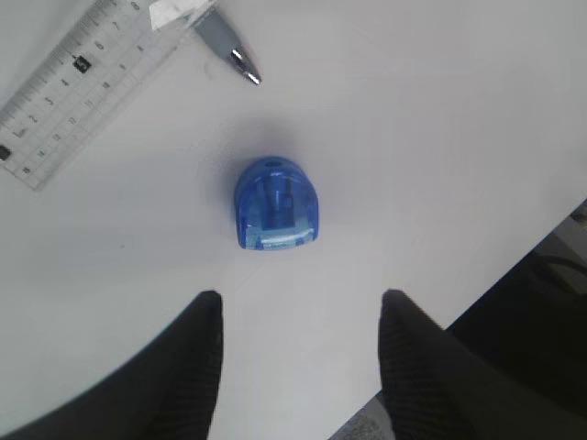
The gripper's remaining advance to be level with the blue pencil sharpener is 8 cm.
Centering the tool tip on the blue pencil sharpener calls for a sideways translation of 1 cm to the left.
